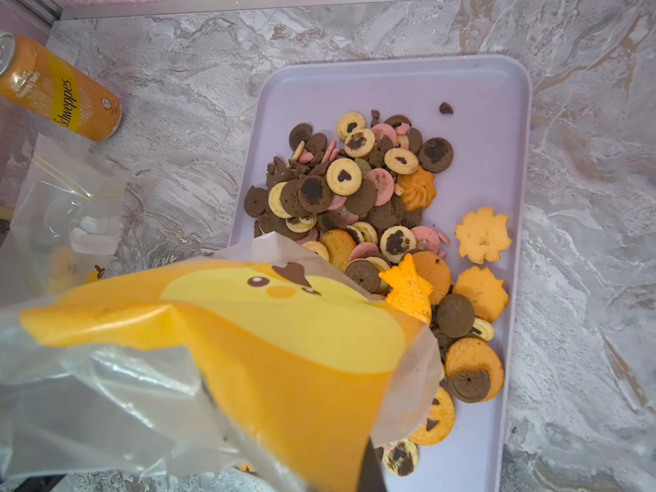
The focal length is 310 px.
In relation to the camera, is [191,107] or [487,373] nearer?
[487,373]

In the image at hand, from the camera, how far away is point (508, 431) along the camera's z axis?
0.765ft

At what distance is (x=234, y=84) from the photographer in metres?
0.382

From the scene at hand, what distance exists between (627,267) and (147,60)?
1.890 ft

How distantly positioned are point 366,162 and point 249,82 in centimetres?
19.1

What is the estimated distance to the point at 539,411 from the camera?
0.229 meters

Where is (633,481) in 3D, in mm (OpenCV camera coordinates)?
(214, 154, 204)

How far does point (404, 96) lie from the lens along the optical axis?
0.305 metres

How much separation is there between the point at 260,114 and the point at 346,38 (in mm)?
122

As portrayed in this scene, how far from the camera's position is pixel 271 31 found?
0.378 m

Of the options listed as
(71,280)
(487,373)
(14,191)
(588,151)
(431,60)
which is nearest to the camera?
(487,373)

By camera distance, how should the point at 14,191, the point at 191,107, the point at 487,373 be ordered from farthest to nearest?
the point at 14,191
the point at 191,107
the point at 487,373

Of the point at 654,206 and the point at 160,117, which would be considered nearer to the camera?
the point at 654,206

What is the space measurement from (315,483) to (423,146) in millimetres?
275

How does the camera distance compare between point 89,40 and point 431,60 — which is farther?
point 89,40

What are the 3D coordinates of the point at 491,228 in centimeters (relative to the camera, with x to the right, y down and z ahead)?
(13.3, -1.3, 24.6)

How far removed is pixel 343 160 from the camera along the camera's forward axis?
26.8cm

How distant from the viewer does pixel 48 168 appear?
1.029 feet

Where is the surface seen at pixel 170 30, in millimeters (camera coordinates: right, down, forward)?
(-211, -271, 434)

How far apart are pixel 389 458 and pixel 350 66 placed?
13.54 inches

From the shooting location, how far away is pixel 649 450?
20.4 cm

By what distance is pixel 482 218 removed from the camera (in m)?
0.249

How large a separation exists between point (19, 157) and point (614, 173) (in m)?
0.742
